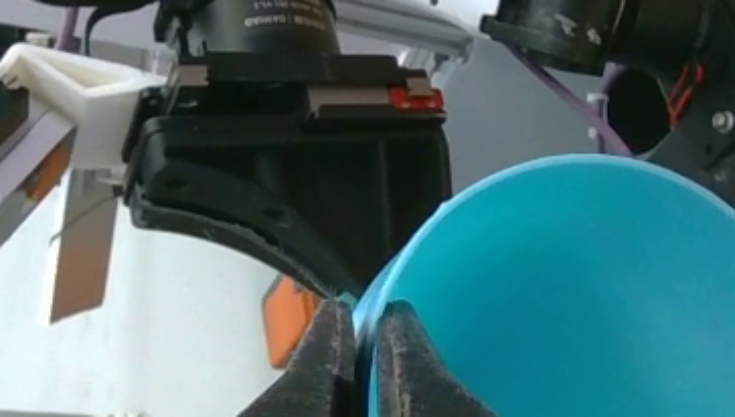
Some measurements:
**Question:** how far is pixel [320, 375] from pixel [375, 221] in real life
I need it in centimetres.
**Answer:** 19.1 centimetres

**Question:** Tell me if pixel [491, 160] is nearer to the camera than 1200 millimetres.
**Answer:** yes

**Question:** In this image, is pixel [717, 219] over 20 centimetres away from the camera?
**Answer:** no

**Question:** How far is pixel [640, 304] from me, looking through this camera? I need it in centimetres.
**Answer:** Looks like 15.5 centimetres.

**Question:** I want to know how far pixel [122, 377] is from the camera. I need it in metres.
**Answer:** 2.622 metres, roughly.

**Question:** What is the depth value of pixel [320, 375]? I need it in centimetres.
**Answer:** That's 10.2 centimetres.

